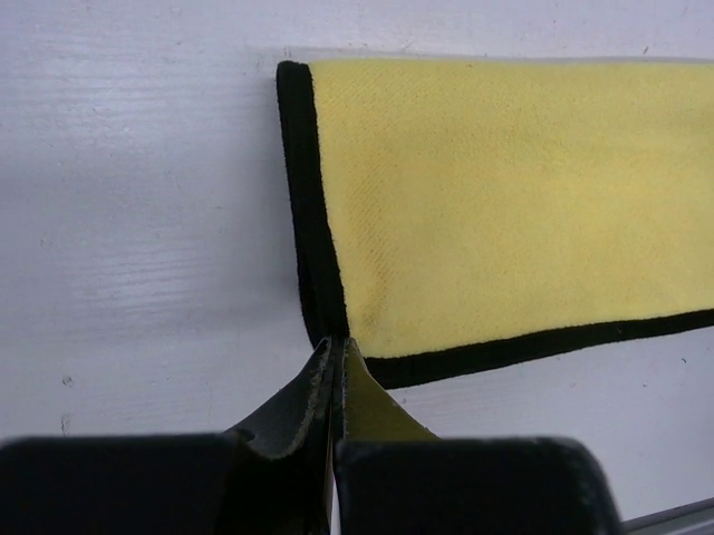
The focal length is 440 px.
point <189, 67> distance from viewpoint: 16.5 cm
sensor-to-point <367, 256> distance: 18.1 cm
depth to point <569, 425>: 27.0 cm
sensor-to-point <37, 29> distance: 15.1 cm
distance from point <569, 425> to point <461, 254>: 15.5 cm
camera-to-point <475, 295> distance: 19.9 cm
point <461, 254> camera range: 19.4 cm
